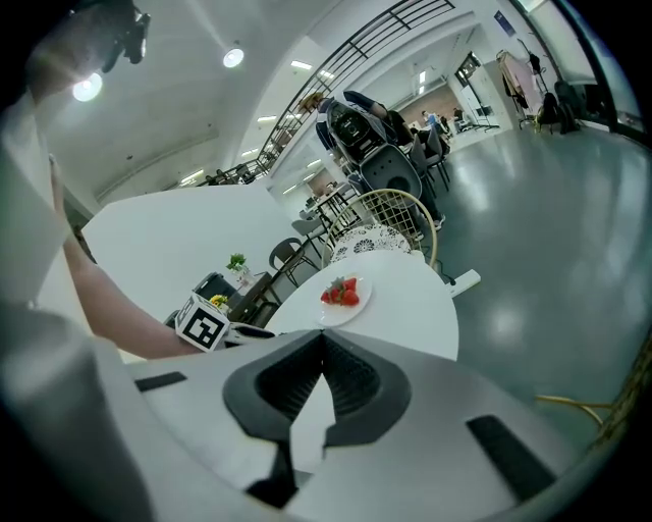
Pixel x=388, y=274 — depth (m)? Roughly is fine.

0.3

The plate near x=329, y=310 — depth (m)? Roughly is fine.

0.3

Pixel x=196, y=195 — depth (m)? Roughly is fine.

2.6

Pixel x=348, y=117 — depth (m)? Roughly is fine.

0.8

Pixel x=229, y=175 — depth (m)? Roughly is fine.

4.7

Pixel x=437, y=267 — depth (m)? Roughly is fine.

1.0

